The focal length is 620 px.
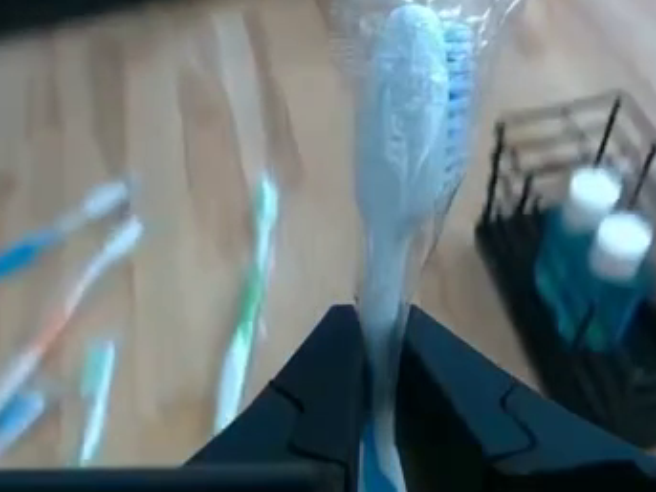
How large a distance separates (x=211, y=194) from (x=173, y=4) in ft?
0.84

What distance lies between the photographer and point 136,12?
59.9 cm

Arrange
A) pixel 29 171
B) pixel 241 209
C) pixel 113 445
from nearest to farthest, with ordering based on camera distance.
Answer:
pixel 113 445
pixel 241 209
pixel 29 171

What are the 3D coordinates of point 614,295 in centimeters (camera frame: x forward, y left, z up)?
(29.0, -13.3, -2.3)

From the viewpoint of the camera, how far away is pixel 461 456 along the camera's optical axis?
68mm

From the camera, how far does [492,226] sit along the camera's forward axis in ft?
1.28

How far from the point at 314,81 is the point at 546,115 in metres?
0.18

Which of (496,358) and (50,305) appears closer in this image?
(496,358)

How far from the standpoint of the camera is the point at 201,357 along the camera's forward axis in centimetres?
37.1

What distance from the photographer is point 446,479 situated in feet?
0.24

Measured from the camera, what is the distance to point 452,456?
7.1 cm

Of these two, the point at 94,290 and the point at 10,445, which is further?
the point at 94,290

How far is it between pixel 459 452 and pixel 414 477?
23 millimetres

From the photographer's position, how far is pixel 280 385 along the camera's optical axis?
0.07 metres

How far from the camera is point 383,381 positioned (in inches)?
3.78

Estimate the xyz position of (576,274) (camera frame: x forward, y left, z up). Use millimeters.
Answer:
(308, -123, -14)

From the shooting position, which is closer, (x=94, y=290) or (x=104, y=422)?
(x=104, y=422)

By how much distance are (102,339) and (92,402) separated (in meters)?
0.04

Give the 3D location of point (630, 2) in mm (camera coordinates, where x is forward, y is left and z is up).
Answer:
(530, -260, 209)

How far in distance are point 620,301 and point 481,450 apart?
0.848ft

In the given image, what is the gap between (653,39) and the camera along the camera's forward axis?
1.640 ft

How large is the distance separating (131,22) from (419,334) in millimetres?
583

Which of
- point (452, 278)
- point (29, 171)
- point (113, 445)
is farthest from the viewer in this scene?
point (29, 171)
